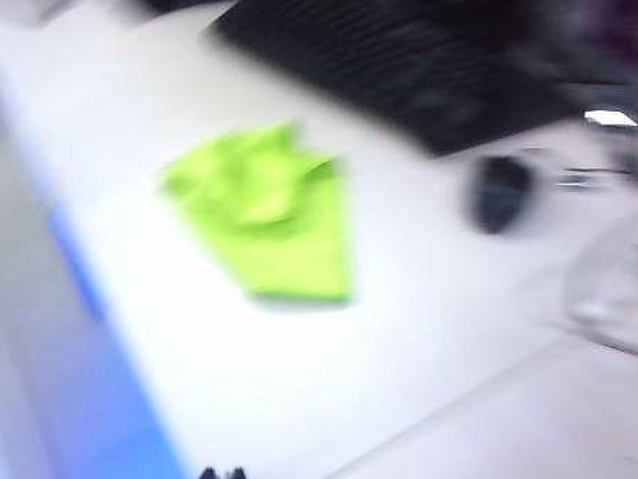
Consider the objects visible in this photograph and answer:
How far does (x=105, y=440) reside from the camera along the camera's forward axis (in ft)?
4.119

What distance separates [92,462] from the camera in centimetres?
122.4

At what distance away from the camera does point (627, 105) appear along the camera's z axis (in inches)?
28.93

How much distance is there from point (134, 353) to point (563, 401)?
34.5 centimetres

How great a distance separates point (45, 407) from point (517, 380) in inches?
42.03

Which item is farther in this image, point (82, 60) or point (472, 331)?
point (82, 60)

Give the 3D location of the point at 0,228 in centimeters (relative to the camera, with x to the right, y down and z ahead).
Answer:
(-81.3, -2.9, 160.3)

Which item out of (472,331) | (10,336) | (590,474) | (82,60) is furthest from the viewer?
(10,336)

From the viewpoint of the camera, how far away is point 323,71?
2.444 ft

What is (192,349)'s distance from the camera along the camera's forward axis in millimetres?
529

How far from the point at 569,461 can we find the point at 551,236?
22.7 cm

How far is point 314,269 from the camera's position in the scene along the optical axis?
58.4 centimetres

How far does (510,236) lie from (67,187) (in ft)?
1.469

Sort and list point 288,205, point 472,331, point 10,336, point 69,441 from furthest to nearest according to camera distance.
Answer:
point 10,336
point 69,441
point 288,205
point 472,331

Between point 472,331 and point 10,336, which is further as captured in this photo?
point 10,336

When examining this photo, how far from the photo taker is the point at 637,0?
0.670 meters

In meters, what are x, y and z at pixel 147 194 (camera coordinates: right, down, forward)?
(-0.175, -0.046, 0.647)

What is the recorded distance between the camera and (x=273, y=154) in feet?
2.152

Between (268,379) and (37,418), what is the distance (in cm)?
95.7

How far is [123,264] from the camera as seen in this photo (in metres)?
0.584

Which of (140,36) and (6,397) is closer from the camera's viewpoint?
(140,36)

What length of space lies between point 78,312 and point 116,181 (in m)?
0.887

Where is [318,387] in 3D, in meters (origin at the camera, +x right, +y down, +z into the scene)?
(-0.001, 0.118, 0.514)
